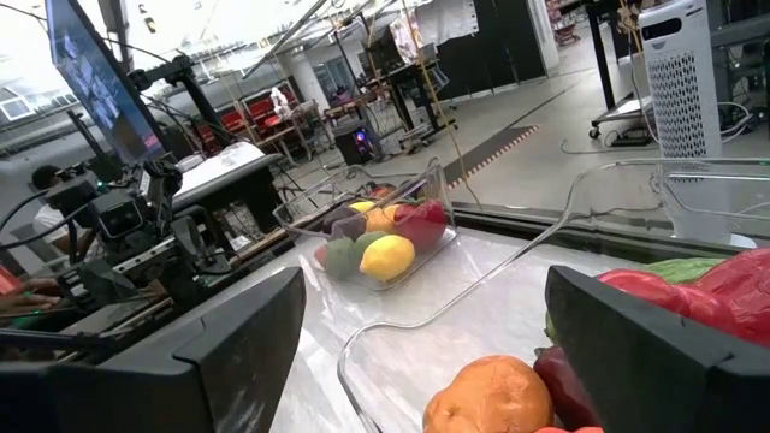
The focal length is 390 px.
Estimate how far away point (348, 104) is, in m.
4.818
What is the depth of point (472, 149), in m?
3.745
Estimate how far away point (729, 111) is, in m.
2.164
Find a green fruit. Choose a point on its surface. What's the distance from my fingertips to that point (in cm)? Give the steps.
Where the fingertips would meet: pixel (425, 286), depth ≈ 10.9 cm
Green fruit: pixel (341, 266), depth ≈ 54.0 cm
Forward = object depth - fingertip depth = 54.0 - 10.9 = 43.1 cm
Right of the fingertips ≈ -7.5 cm
Down from the fingertips ≈ 4.5 cm
Straight-line distance = √(forward² + right² + down²) = √(43.1² + (-7.5)² + 4.5²) = 44.0 cm
